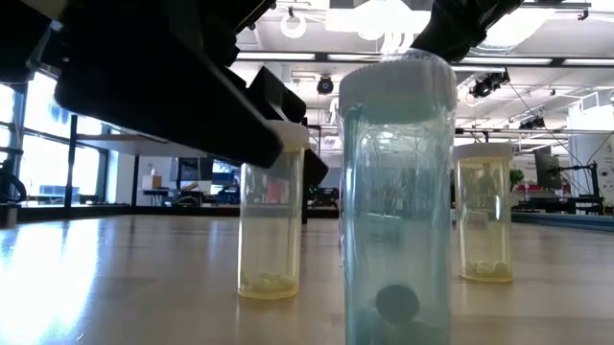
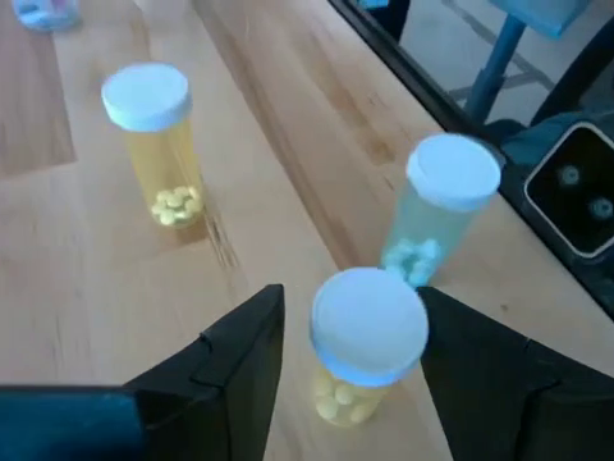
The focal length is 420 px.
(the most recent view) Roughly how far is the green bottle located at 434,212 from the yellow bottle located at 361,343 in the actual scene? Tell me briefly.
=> approx 0.056 metres
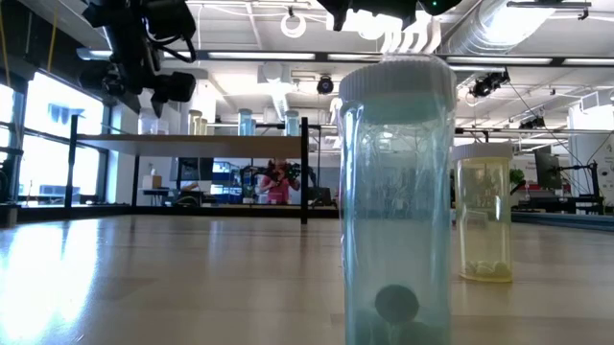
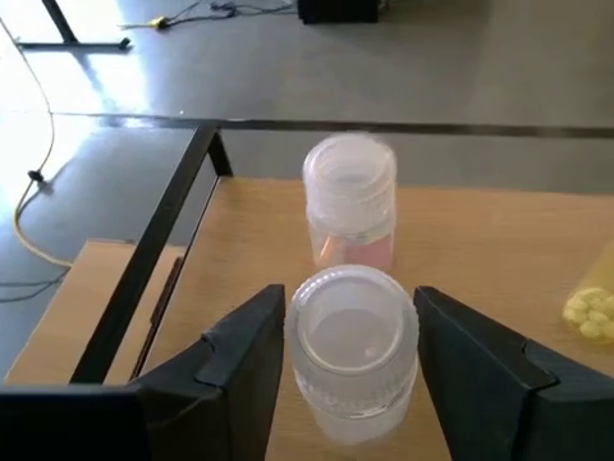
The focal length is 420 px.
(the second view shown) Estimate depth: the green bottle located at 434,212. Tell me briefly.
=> It's 0.126 metres away.
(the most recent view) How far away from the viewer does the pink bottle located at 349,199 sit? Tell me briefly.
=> Close to 0.136 metres.
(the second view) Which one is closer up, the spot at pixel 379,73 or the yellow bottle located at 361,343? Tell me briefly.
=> The yellow bottle located at 361,343 is closer.
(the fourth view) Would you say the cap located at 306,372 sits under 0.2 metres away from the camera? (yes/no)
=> yes
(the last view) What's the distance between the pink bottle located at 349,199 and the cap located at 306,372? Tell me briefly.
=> My estimate is 0.060 metres.
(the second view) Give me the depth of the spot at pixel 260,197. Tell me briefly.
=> Somewhere near 0.191 metres.
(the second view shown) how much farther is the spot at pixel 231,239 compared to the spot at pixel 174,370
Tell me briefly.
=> Roughly 0.114 metres.
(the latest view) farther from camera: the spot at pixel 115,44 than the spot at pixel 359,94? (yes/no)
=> yes
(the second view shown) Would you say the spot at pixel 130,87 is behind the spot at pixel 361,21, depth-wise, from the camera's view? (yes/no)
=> no
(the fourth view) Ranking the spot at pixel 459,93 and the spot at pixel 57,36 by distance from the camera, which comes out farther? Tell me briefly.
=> I'd go with the spot at pixel 57,36.
